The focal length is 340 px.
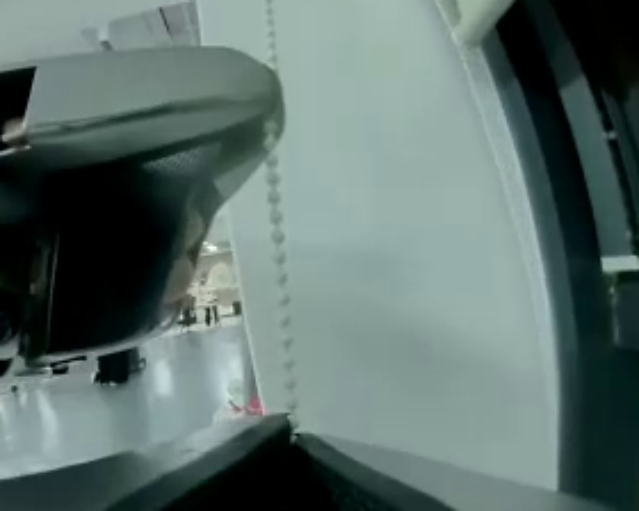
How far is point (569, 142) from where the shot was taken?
0.247 meters

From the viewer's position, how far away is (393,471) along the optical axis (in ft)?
0.256

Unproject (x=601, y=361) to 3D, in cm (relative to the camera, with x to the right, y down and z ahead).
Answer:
(23.6, 8.7, 24.1)

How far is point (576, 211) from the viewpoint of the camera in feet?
0.804

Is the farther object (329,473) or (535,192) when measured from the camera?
(535,192)

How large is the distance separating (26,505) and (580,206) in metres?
0.345

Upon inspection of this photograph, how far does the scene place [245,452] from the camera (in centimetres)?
8.1

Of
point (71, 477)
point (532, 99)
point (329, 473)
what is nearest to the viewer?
point (71, 477)

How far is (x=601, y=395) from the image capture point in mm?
239

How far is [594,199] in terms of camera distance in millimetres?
237

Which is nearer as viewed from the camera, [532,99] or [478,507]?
[478,507]

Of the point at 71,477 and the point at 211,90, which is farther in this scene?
the point at 211,90

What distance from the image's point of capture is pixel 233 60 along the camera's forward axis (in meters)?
0.091

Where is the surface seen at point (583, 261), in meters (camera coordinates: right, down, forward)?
(0.213, 0.004, 0.245)

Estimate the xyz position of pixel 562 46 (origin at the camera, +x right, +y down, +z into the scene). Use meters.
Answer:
(0.197, -0.166, 0.224)

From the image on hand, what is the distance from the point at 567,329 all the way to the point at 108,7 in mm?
2038

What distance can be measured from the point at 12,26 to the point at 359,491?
225.8 cm

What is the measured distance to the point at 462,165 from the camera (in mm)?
296

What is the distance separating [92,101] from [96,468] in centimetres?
9.1

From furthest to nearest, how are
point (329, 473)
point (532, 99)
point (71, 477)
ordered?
point (532, 99) > point (329, 473) > point (71, 477)

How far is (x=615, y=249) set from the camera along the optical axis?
0.226 meters

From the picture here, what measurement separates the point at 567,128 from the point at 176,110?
29.9 centimetres

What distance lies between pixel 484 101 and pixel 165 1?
1746 mm
